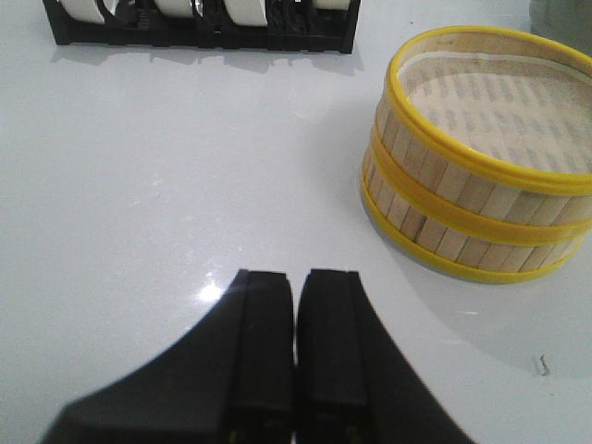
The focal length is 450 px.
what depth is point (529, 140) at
About 39.2 centimeters.
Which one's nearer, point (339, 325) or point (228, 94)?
Point (339, 325).
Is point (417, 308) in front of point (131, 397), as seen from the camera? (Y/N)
N.
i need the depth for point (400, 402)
About 7.2 centimeters.
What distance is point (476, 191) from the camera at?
About 33.6 centimeters.
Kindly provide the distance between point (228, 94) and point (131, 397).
About 52.7 centimeters.
